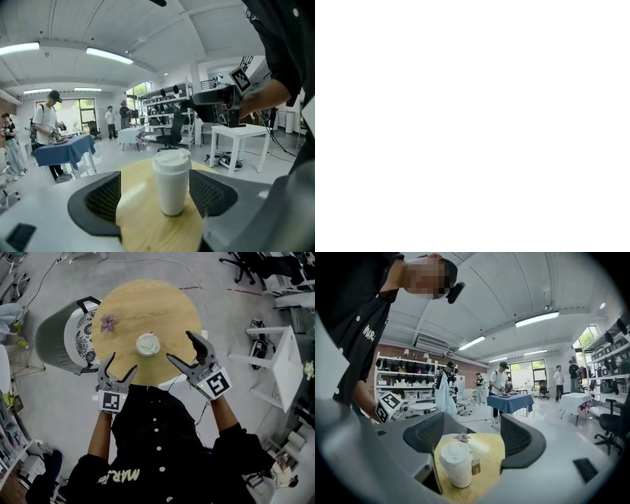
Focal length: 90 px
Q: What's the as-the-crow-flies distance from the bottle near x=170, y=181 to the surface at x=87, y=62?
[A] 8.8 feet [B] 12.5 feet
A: [B] 12.5 feet
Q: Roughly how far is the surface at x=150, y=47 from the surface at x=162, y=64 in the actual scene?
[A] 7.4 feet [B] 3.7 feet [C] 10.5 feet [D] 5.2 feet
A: [B] 3.7 feet
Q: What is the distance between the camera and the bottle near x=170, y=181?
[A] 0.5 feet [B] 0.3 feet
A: [A] 0.5 feet
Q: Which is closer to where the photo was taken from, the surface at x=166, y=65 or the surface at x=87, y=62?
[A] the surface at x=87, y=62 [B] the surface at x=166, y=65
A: [A] the surface at x=87, y=62
